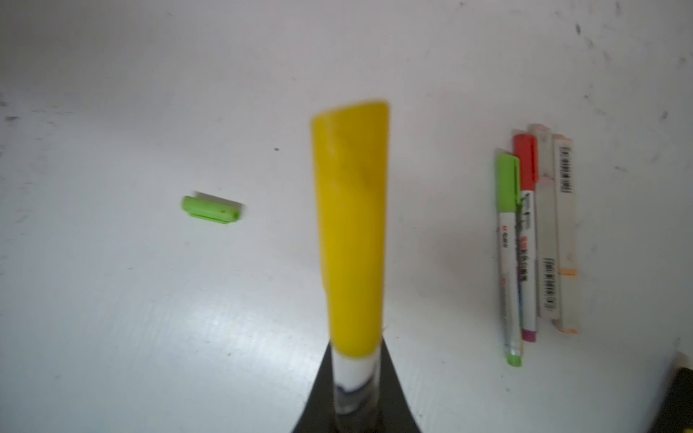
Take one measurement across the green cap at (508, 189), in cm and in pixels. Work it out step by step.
Real size ≈ 4.1 cm
Endpoints: (507, 154), (509, 212)
Size in pixels = √((509 − 507)² + (212 − 154)²) = 58 px
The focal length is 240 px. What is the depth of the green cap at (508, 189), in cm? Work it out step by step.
Depth = focal length × real size ÷ size in pixels = 240 × 4.1 ÷ 58 = 17.0 cm
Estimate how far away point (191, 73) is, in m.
0.209
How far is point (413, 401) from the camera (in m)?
0.175
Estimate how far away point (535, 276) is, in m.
0.173
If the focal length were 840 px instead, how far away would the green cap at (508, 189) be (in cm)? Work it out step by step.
Depth = focal length × real size ÷ size in pixels = 840 × 4.1 ÷ 58 = 59.4 cm
